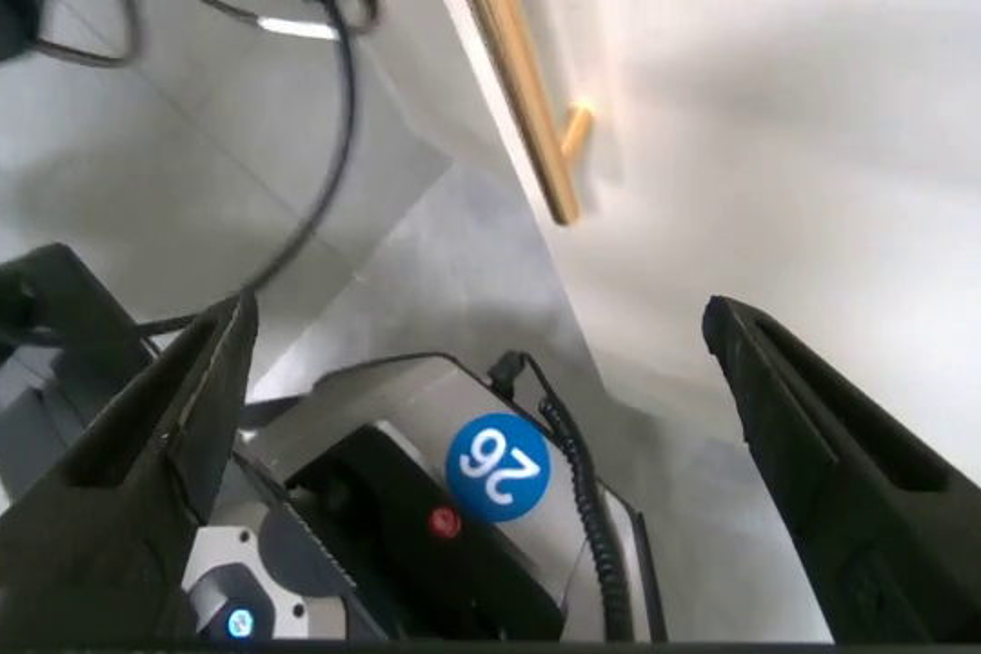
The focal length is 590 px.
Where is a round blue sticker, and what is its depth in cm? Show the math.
Location: (498, 455)
Edge pixels: (497, 415), (497, 522)
Apparent size = 522 - 415 = 107 px
Actual size ~ 10.1 cm
Depth = focal length * actual size / apparent size = 590 * 10.1 / 107 = 55.7 cm
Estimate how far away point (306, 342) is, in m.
0.970
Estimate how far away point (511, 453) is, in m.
0.572
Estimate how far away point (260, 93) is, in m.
0.659
